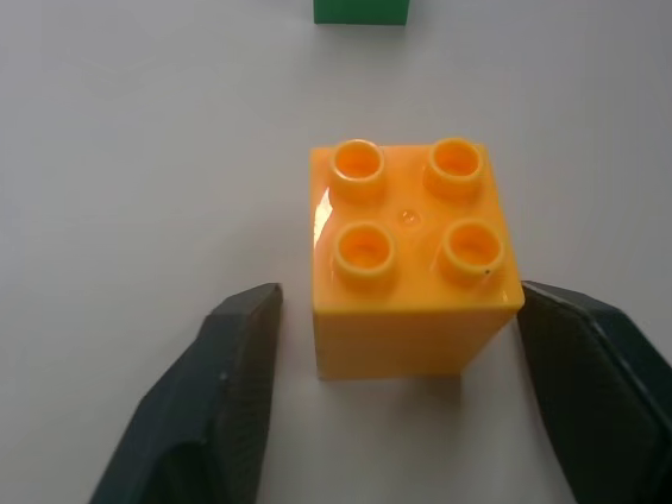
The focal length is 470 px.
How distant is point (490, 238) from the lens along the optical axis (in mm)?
74

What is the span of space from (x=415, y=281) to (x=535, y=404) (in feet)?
0.150

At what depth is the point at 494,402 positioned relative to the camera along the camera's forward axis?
0.317ft

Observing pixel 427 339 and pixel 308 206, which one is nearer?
pixel 427 339

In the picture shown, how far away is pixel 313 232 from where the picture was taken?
0.081m

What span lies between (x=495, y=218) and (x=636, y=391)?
0.111 feet

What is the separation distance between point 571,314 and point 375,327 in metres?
0.034

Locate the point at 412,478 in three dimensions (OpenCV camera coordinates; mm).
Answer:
(15, 44, 90)

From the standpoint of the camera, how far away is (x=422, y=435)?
0.308 ft

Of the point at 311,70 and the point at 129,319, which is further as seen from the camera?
the point at 311,70

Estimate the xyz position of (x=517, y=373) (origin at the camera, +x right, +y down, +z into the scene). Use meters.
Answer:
(0.039, 0.026, 0.099)

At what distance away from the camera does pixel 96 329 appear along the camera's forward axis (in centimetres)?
10.4

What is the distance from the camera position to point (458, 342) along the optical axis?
0.084 meters

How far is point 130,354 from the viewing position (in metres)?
0.101

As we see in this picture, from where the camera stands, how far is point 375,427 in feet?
0.311

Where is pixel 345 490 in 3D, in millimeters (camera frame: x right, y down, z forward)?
(2, 46, 88)

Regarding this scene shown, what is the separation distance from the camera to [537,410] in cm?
9.5

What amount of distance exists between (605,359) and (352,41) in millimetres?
127

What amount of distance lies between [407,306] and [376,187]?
2.2 cm

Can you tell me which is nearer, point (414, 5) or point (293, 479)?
point (293, 479)

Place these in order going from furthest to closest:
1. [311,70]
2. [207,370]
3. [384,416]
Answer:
[311,70] → [384,416] → [207,370]

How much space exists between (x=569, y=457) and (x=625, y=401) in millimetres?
18

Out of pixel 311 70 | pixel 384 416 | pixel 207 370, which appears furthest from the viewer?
pixel 311 70
